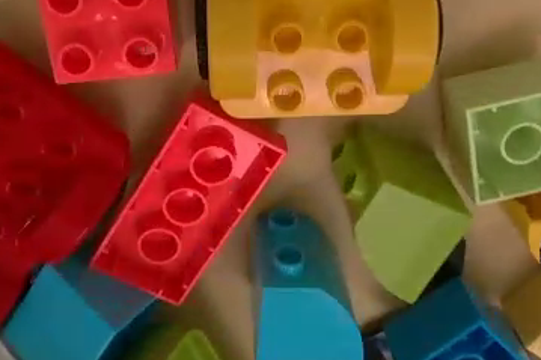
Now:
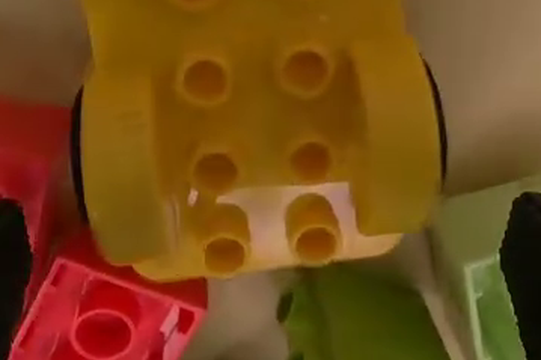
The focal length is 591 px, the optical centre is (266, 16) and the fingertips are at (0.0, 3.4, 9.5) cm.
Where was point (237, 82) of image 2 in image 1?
out of view
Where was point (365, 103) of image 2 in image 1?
[391, 2]
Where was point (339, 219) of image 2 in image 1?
[364, 83]
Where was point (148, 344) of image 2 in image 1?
[242, 175]
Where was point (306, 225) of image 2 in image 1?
[344, 82]
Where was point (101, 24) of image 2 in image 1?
out of view
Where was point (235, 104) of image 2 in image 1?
out of view
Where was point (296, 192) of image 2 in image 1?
[338, 60]
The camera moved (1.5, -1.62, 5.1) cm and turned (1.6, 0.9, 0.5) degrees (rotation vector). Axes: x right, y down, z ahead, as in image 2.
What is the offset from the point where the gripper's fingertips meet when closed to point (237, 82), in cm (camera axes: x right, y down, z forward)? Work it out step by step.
In image 1: out of view, so can't triangulate
Depth by eye ≈ 9.2 cm
Right of the camera = (x − centre x) × depth / focal length = (237 − 266) × 9.2 / 591 = -0.5 cm
Down from the camera = (y − centre y) × depth / focal length = (82 − 16) × 9.2 / 591 = 1.0 cm
Offset = (right, down, depth) − fingertips = (-0.5, 1.0, 9.2) − (0.0, 3.4, 9.5) = (-0.5, -2.4, -0.3) cm
Between the fingers? no
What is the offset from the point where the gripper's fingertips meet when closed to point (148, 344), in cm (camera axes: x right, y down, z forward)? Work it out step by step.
In image 1: (242, 175)
Lens distortion: small
With the camera's turn undone = (242, 175) rotated by (-1.6, -0.9, -0.5) degrees = (234, 193)
Parallax in y = 193 − 344 = -151 px
Pixels from centre = 193 − 16 = 177 px
Depth = (focal length × move down − pixels from centre × move ahead) / parallax = (591 × (-1.62) − 177 × 5.1) / (-151) = (-957.42 − 902.7) / (-151) = -1860.12 / (-151) = 12.3 cm
Right of the camera = (x − centre x) × depth / focal length = (148 − 266) × 12.3 / 591 = -2.5 cm
Down from the camera = (y − centre y) × depth / focal length = (344 − 16) × 12.3 / 591 = 6.8 cm
Offset = (right, down, depth) − fingertips = (-2.5, 6.8, 12.3) − (0.0, 3.4, 9.5) = (-2.5, 3.4, 2.8) cm
Between the fingers? no
